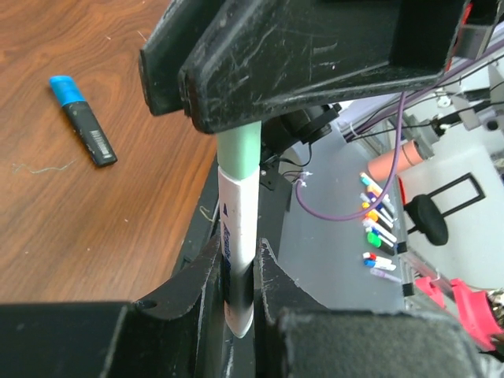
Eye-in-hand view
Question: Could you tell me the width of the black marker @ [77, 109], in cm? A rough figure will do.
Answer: 2

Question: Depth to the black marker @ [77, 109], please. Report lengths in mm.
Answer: 322

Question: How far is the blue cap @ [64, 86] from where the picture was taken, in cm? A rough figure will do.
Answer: 32

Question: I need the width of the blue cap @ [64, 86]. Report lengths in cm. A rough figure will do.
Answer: 2

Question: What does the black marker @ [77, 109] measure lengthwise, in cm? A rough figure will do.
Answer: 11

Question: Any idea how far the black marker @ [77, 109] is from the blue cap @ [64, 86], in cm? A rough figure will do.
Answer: 3

